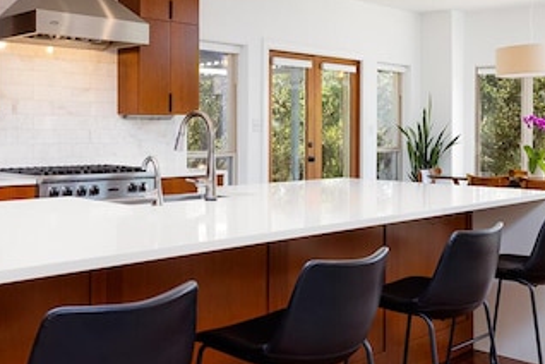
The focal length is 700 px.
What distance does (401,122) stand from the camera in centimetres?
855

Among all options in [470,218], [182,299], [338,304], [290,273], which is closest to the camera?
[182,299]

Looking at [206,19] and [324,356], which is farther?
[206,19]

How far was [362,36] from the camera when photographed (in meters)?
7.68

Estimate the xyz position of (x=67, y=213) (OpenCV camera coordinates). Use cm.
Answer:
(-68, 10, 231)

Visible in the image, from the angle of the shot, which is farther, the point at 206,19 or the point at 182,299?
the point at 206,19

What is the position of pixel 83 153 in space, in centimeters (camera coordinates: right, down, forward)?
(-144, -22, 526)

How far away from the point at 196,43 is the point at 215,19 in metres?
0.63

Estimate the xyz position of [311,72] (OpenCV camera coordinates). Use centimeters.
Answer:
(39, -112, 720)

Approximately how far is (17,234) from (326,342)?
0.89 meters

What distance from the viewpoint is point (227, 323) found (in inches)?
101

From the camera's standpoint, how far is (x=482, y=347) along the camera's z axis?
3985 mm

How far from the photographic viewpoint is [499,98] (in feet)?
27.6

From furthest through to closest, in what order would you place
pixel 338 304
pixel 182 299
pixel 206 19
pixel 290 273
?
pixel 206 19, pixel 290 273, pixel 338 304, pixel 182 299

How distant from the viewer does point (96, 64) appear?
5306 mm

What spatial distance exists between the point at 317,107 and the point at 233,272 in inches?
193

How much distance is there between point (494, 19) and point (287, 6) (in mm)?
2866

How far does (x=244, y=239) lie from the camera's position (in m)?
1.96

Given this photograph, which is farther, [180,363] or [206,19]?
[206,19]

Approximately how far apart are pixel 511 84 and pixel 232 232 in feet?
23.2

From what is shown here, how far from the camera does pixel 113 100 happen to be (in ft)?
17.9

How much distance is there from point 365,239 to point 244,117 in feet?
11.2

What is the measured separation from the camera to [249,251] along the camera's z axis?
2632mm
